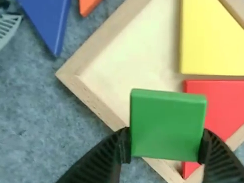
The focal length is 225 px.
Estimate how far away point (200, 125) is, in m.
0.108
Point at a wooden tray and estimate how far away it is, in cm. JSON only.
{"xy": [89, 95], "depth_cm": 14.5}
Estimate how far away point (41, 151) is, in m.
0.156
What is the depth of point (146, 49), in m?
0.152
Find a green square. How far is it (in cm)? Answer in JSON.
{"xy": [167, 123], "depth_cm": 10.9}
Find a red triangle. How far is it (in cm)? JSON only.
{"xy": [239, 102], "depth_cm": 15.2}
